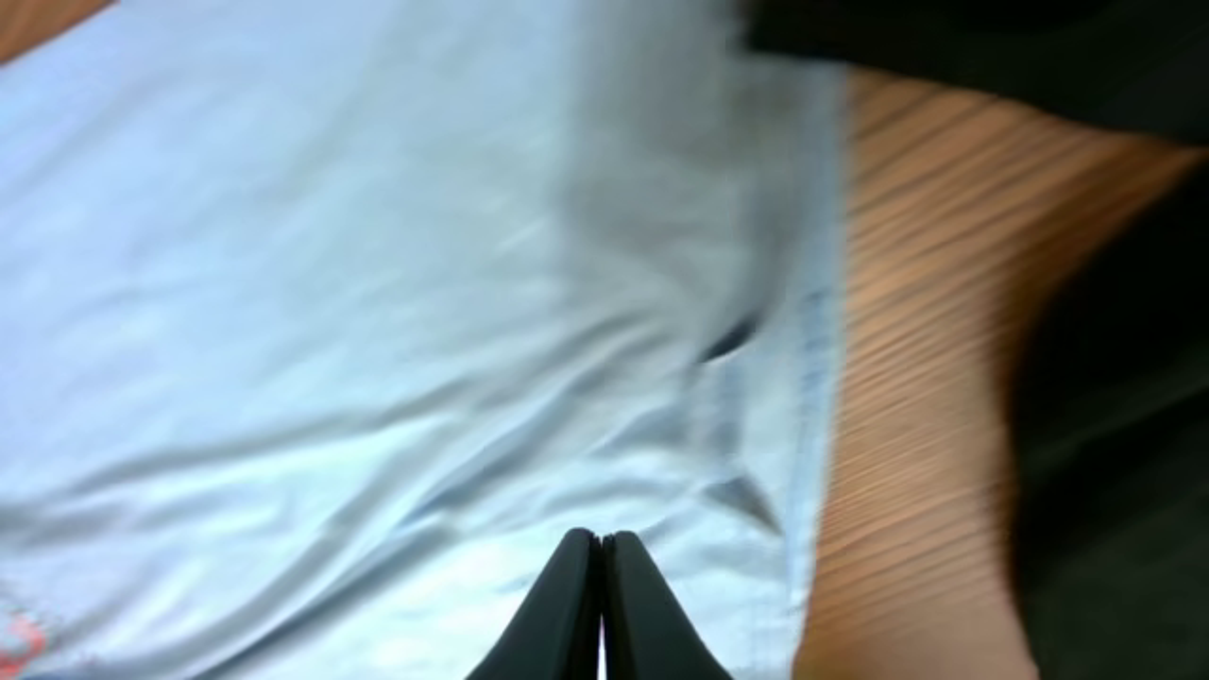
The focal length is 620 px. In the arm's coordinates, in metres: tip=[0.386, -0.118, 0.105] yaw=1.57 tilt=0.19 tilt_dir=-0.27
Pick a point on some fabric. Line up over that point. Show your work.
Fabric: at (405, 227)
Going straight down, the gripper lands at: (620, 246)
Offset right in the image ≈ -0.065 m
Offset up in the image ≈ 0.004 m
Image right, in the arm's axes = (cos(yaw), sin(yaw)) = (cos(1.57), sin(1.57)) = (0.001, 1.000)
Image up, in the arm's axes = (-sin(yaw), cos(yaw)) = (-1.000, 0.001)
Move = offset right * image right + offset up * image up = -0.065 * (0.001, 1.000) + 0.004 * (-1.000, 0.001) = (-0.004, -0.065) m
Target = tip + move = (0.386, -0.118) + (-0.004, -0.065) = (0.382, -0.183) m
Length of the move = sqrt((-0.004)^2 + (-0.065)^2) = 0.065 m
Lined up to begin with (within 0.02 m)? 0.065 >= 0.02, so no
